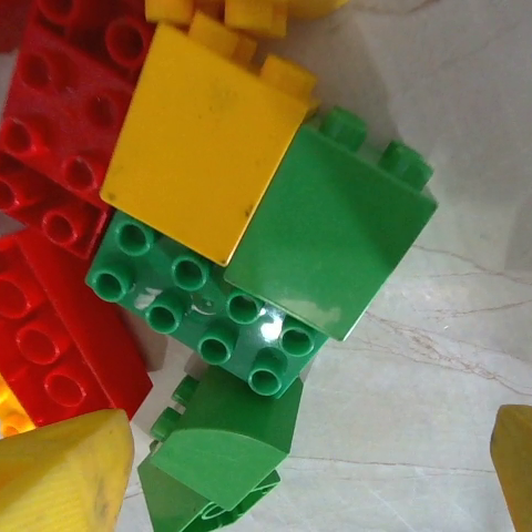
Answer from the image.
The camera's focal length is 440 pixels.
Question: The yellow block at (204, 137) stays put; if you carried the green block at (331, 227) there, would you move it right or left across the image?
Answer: left

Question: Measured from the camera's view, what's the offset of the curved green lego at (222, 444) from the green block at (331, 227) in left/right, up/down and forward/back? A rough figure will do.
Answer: 28 millimetres to the left, then 57 millimetres down, then 28 millimetres forward

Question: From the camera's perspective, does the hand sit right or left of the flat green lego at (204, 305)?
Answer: right

